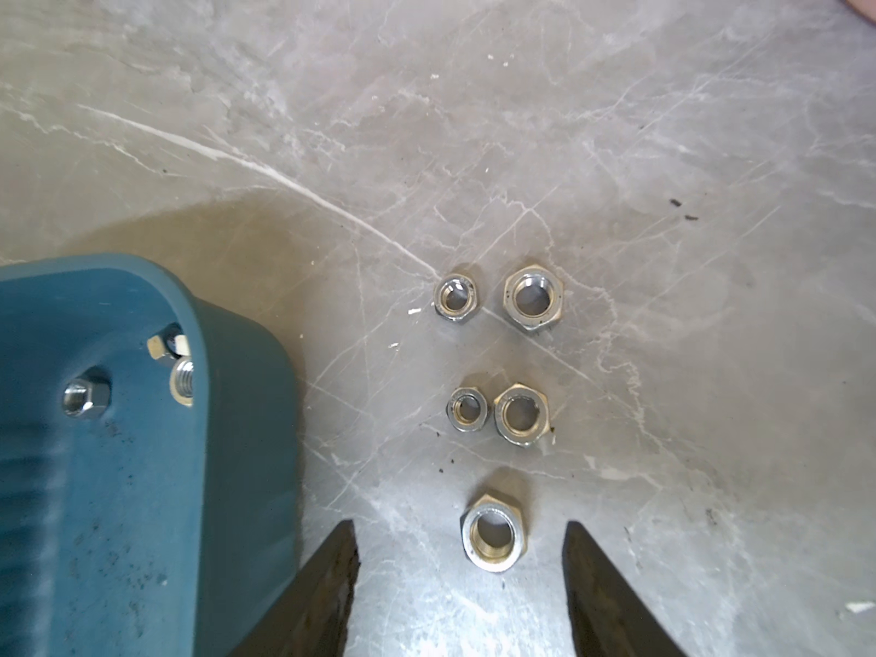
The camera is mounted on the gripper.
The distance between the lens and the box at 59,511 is 18.5 centimetres.
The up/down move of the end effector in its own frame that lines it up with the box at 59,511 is 7.1 centimetres down.
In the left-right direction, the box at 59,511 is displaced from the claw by 19.9 centimetres left.
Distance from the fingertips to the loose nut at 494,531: 5.9 centimetres.
